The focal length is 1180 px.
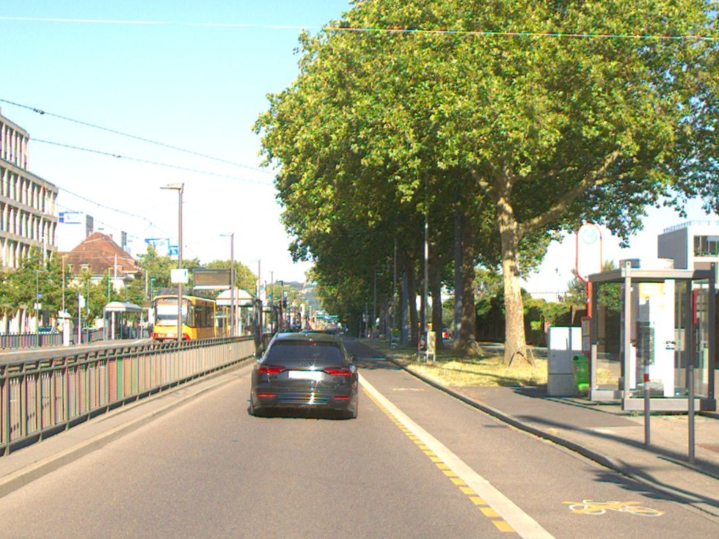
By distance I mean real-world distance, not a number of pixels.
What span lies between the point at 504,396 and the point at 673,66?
49.6 feet

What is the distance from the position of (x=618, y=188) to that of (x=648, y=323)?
2288cm

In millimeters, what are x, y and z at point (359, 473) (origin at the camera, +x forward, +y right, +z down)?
(12548, 5, 2069)

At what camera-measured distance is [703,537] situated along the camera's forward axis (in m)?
9.06

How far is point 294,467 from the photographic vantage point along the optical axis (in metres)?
12.9

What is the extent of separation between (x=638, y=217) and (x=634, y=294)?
1223 inches

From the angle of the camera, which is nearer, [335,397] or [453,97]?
[335,397]

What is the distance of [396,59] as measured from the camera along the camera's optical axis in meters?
33.4

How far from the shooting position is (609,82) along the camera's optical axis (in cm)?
3794

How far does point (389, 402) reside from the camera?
25034 mm

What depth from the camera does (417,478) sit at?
40.4 ft

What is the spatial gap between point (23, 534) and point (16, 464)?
3.31m

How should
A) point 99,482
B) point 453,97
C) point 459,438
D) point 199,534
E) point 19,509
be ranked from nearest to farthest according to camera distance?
1. point 199,534
2. point 19,509
3. point 99,482
4. point 459,438
5. point 453,97

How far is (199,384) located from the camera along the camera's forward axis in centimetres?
2802

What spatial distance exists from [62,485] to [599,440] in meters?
7.82

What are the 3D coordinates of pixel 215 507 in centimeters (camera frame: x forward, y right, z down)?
(982, -121, 190)

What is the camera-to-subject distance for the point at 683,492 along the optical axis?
11.7 m

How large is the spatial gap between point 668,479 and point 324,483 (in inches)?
149

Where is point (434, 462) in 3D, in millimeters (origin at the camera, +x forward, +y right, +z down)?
(13825, 878, 2154)

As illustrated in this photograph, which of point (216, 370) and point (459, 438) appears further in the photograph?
point (216, 370)

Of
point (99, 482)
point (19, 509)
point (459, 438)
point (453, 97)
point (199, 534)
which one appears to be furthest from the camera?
point (453, 97)

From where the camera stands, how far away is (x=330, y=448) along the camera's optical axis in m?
14.8
